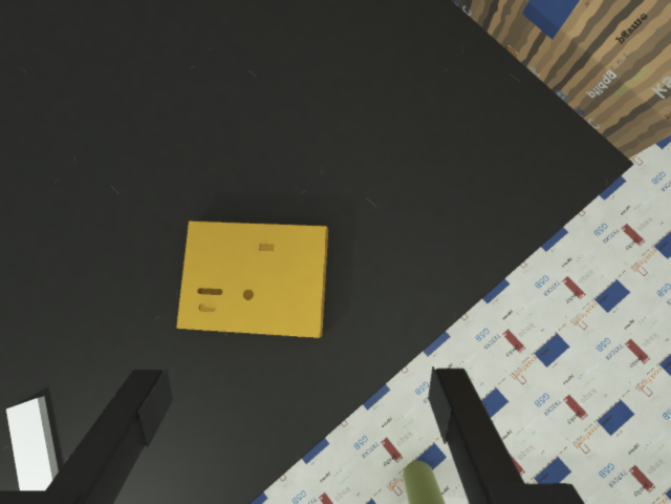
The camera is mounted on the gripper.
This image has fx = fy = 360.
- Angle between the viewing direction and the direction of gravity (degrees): 10 degrees
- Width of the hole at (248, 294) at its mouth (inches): 0.5 in
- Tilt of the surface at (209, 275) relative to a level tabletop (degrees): 0 degrees
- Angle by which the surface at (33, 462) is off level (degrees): 11 degrees
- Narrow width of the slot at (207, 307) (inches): 0.4 in
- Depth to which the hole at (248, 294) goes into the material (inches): 0.3 in
